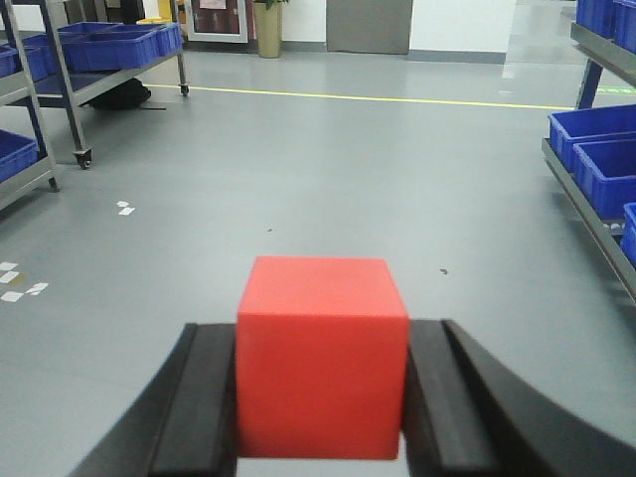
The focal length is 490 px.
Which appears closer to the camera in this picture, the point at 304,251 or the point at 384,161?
the point at 304,251

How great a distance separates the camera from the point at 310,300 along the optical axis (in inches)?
3.86

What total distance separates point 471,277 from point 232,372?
5.809 feet

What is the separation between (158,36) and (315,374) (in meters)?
3.464

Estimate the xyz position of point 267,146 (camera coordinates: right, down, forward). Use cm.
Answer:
(-28.7, -44.1, 288.4)

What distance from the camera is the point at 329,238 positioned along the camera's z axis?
2003 millimetres

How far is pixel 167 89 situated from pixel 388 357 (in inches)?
165.30

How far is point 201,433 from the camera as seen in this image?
8.1 cm

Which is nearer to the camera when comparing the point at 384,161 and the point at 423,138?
the point at 384,161

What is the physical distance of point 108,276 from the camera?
178.6cm

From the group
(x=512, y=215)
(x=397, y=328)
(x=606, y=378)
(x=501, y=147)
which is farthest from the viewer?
(x=501, y=147)

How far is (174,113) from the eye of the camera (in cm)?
343.7

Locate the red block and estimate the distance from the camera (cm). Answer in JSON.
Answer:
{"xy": [320, 382], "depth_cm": 9.9}

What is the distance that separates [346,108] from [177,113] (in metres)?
1.177

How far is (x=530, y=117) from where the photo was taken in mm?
3286

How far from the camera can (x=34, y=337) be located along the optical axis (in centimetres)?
152.3

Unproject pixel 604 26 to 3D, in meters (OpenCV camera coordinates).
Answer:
(1.048, -0.714, 1.818)

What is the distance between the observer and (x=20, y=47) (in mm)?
2066
